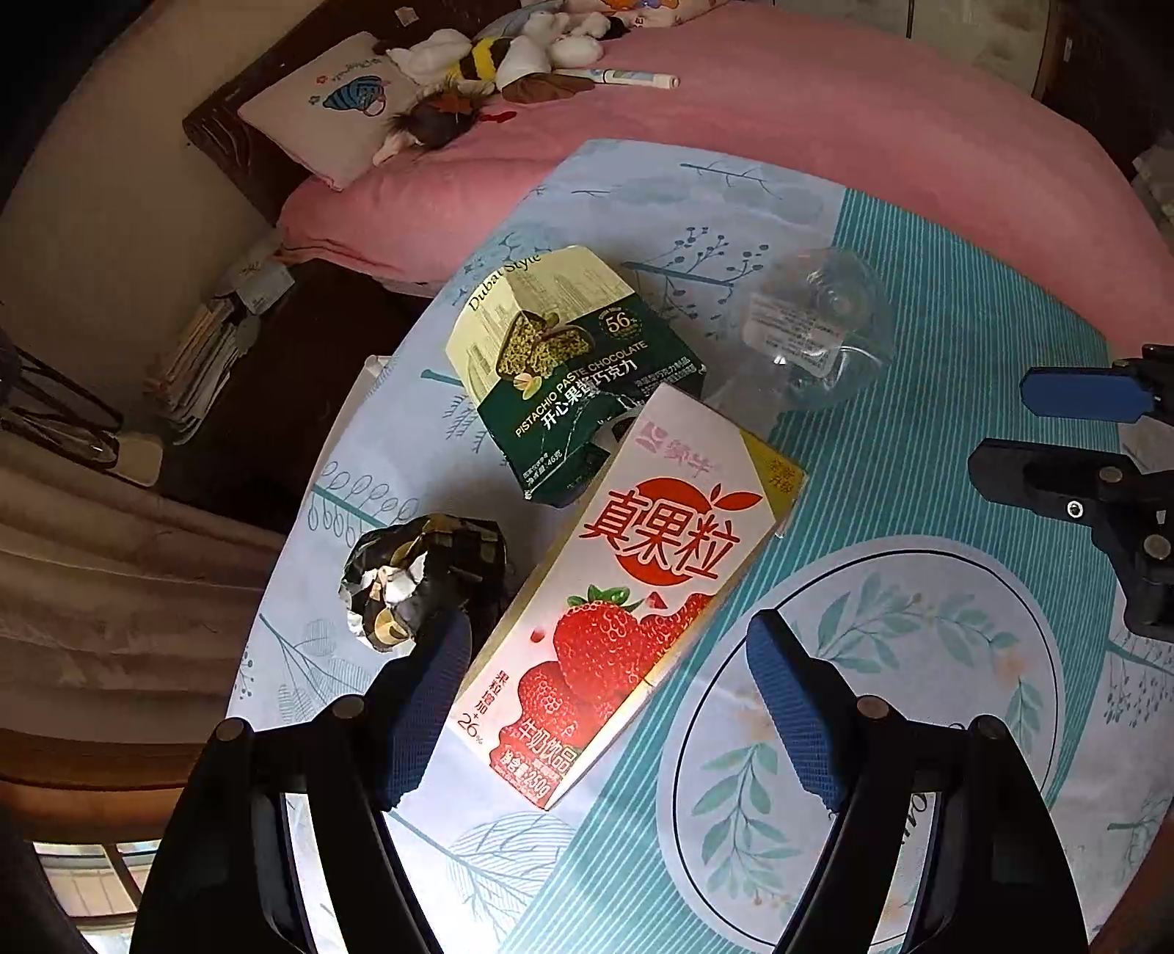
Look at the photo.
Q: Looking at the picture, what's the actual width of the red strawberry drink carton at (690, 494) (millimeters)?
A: about 52 mm
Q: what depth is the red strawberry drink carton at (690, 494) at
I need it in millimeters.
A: about 131 mm
